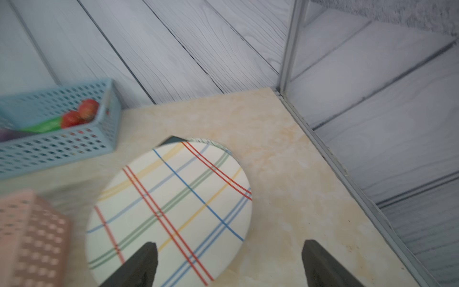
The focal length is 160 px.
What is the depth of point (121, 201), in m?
0.276
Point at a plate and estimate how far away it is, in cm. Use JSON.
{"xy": [176, 200], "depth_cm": 28.5}
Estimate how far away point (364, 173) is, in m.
0.342
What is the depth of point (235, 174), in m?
0.296
